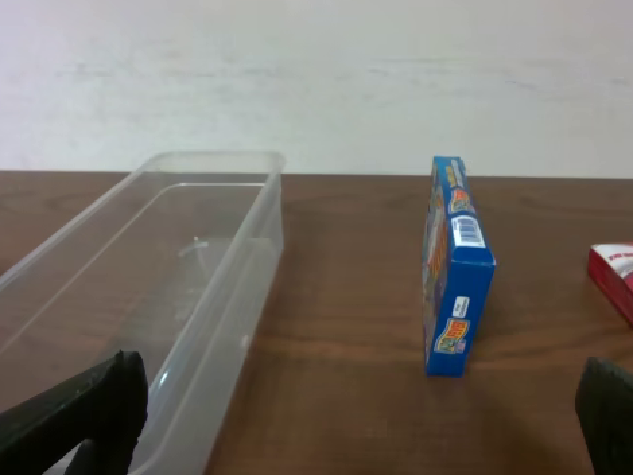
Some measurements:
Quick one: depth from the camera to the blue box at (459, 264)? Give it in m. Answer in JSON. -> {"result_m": 0.260}
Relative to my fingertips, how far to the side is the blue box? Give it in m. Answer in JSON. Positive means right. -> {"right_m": 0.058}
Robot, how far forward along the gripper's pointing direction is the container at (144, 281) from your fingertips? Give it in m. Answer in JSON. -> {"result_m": 0.272}
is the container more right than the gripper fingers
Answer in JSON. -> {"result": false}
